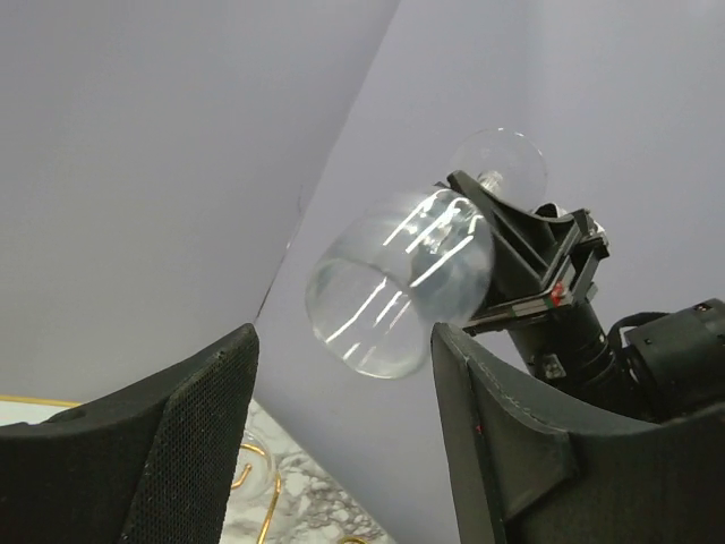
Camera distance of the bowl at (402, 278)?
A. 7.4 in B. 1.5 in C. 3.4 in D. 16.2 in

A. 7.4 in

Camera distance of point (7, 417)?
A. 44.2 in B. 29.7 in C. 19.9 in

C. 19.9 in

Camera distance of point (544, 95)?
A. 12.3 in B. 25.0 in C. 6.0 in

B. 25.0 in

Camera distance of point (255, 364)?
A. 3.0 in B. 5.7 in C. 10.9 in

B. 5.7 in

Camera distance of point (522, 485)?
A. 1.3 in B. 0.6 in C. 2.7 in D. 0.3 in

C. 2.7 in

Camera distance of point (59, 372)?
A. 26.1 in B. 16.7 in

A. 26.1 in

